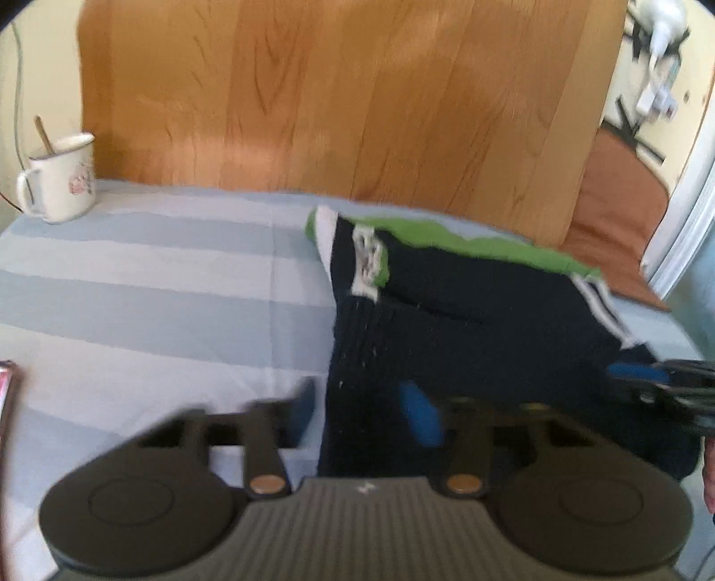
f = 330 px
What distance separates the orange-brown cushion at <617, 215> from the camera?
The depth of the orange-brown cushion at <617, 215> is 493 mm.
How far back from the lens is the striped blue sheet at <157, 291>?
Seen from the camera, the striped blue sheet at <157, 291> lies at a depth of 218 mm.
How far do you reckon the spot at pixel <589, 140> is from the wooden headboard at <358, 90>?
Measured in 3D, the distance from the spot at pixel <589, 140> to the wooden headboard at <358, 90> is 374 mm.
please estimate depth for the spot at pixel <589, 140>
The camera's distance to the spot at pixel <589, 140> comes out to 395 mm.
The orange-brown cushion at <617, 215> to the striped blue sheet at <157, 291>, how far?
The real-world distance between the orange-brown cushion at <617, 215> and the striped blue sheet at <157, 291> is approximately 724 mm.
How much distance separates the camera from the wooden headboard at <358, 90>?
The wooden headboard at <358, 90> sits 332 mm from the camera.
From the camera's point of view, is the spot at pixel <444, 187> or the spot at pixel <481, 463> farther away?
Of the spot at pixel <481, 463> and the spot at pixel <444, 187>, the one with the larger depth is the spot at pixel <444, 187>.
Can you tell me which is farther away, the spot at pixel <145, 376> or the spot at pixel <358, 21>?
Between the spot at pixel <145, 376> and the spot at pixel <358, 21>, the more distant from the lens is the spot at pixel <358, 21>.
